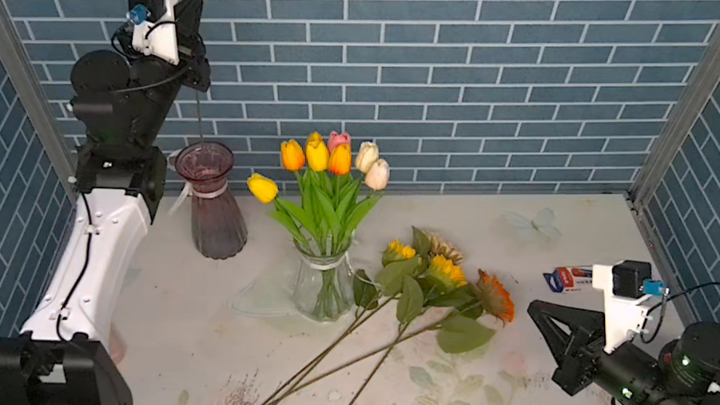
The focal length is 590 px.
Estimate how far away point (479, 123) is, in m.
1.133
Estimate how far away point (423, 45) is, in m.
1.000
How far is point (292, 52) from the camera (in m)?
1.016
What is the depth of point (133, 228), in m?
0.606
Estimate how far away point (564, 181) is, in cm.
125.3
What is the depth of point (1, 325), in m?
0.984
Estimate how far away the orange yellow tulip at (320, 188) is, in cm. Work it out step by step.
True size ≈ 18.2 cm
Endpoints: (315, 131), (324, 245)
Size in the image = √((324 − 315)² + (245 − 131)²) = 114 px
Distance from the camera = focal length × true size ÷ size in the image = 590 × 18.2 ÷ 114 = 94.2 cm
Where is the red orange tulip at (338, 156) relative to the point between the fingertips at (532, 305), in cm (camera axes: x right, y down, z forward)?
-22.7, -19.7, 15.6
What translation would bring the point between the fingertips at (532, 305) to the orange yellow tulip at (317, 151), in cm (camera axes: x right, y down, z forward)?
-25.8, -20.8, 17.1
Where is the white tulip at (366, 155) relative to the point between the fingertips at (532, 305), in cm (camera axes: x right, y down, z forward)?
-18.6, -20.3, 17.9
